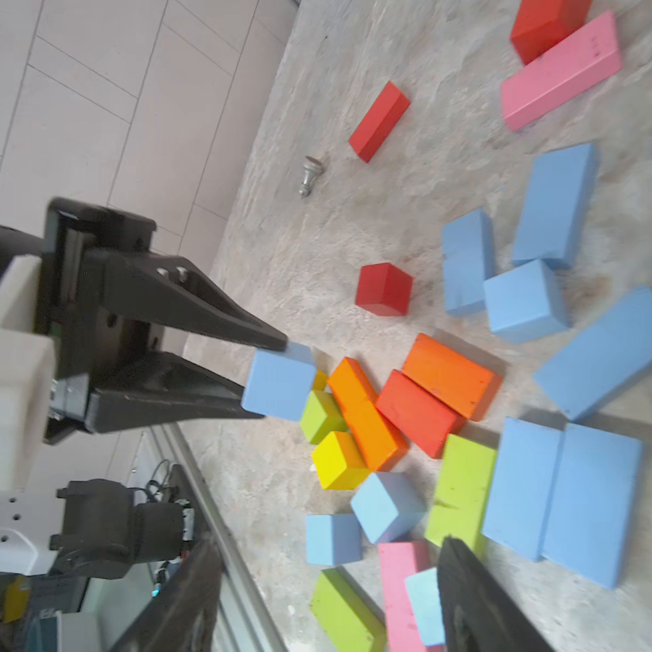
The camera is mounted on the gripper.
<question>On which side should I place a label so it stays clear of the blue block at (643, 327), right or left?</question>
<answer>Left</answer>
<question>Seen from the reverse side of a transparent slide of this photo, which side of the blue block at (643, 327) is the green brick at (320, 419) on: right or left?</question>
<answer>Right</answer>
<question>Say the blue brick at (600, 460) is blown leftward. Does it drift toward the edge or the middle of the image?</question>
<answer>The middle</answer>
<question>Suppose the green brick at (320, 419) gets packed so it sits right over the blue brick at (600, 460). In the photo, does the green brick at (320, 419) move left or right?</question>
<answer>Right</answer>
